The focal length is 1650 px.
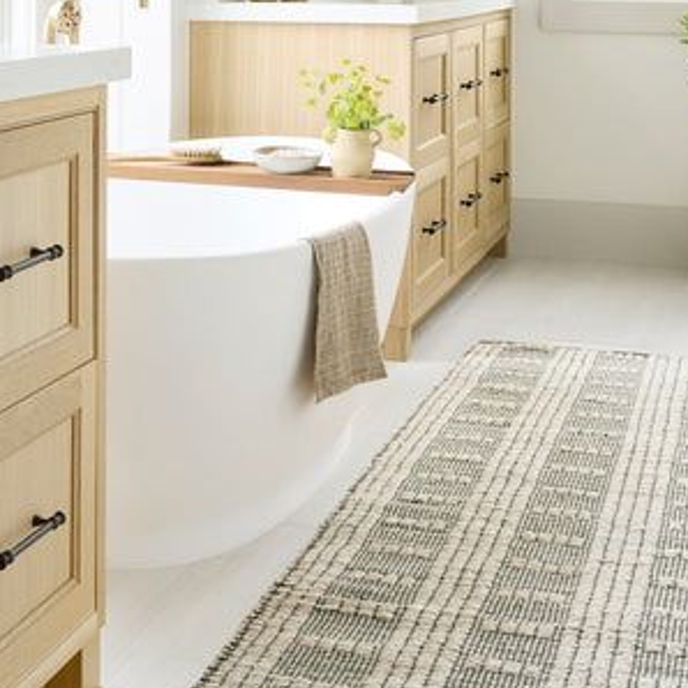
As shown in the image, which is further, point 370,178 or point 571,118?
point 571,118

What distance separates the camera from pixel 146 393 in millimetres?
2703

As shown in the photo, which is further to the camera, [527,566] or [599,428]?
[599,428]

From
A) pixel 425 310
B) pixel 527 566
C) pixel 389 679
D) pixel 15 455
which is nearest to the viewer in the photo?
pixel 15 455

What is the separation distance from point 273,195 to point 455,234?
134 centimetres

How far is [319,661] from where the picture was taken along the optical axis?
2.46m

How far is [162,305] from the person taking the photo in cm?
266

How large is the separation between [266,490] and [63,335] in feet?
3.17

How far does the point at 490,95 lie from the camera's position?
17.6 feet

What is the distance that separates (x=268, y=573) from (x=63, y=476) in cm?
74

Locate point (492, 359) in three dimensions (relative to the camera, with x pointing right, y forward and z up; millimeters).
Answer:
(391, 4376, -38)

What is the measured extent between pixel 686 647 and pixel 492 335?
2.18 meters

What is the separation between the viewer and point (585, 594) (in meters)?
2.75

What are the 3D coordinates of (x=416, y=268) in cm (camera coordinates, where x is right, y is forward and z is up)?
(20, 447, 20)

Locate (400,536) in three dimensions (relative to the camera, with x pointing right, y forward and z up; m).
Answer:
(0.10, 3.00, -0.35)

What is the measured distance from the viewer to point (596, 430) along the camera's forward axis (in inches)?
147

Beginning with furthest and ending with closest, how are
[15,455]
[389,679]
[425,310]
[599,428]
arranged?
[425,310]
[599,428]
[389,679]
[15,455]

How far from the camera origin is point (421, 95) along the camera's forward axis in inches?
173

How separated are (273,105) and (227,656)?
225 centimetres

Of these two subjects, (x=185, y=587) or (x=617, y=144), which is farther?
(x=617, y=144)

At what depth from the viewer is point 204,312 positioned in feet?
8.87

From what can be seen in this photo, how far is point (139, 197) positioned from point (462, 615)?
1466 mm

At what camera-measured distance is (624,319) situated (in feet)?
16.2
